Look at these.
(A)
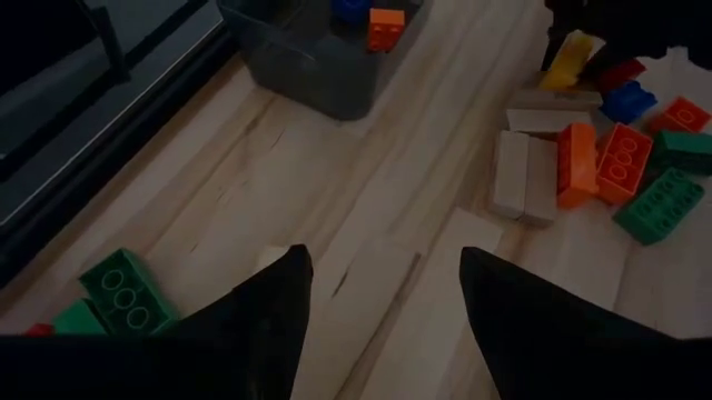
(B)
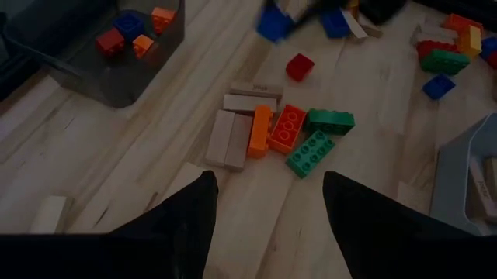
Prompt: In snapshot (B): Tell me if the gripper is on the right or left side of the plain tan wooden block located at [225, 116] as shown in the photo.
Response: right

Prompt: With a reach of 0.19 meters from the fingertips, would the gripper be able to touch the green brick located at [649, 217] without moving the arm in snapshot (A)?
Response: nope

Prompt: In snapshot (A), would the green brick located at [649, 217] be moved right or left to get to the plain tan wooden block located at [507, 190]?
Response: left

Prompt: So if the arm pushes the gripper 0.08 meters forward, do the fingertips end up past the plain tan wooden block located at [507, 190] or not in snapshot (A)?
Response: nope

